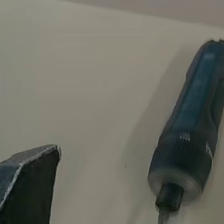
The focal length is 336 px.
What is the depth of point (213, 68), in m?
0.254
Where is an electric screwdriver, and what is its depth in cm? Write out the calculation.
Position in the image: (196, 120)
Opposite edges: (151, 158), (208, 177)
Size in pixels = √((208 - 151)² + (177 - 158)²) = 60 px
Real size ≈ 3.5 cm
Depth = focal length · real size / size in pixels = 336 · 3.5 / 60 = 19.6 cm
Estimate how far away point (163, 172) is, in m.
0.182
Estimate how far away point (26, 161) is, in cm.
7.9
